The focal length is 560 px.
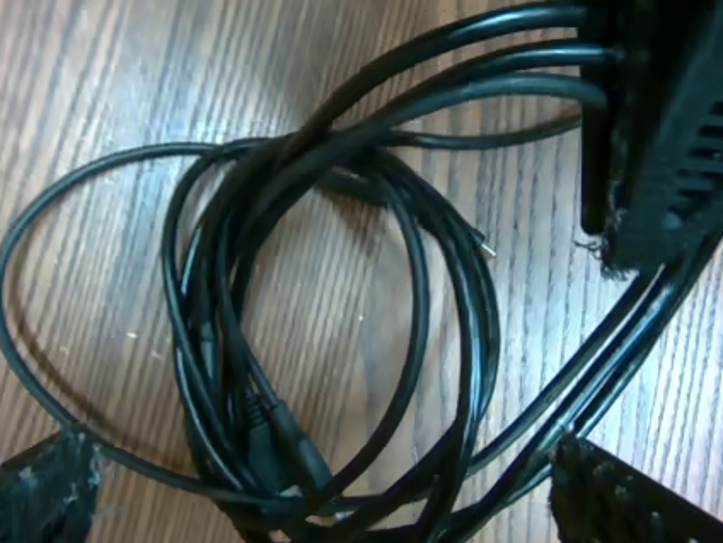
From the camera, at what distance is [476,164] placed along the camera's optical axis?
210 mm

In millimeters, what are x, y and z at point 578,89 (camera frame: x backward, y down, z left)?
(-107, -35, -41)

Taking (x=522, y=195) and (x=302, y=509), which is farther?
(x=522, y=195)

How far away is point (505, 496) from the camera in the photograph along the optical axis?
15.2 centimetres

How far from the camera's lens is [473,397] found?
0.13 metres

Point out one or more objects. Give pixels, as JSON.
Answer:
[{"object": "cables", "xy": [297, 297]}]

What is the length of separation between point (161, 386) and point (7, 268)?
0.213 feet

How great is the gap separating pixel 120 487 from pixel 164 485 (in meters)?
0.01

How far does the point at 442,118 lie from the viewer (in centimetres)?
20.8

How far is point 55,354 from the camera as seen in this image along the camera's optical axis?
0.600 ft

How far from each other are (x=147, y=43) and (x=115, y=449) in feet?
0.46

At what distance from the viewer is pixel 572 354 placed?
21.7 centimetres

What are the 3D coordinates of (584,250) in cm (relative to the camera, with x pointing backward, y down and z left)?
(-21.8, -0.8, -8.6)

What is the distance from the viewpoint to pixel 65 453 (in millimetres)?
82

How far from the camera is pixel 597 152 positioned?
120 mm

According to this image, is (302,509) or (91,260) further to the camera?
(91,260)

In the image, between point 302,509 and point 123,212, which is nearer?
point 302,509

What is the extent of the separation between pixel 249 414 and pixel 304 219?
0.229 feet
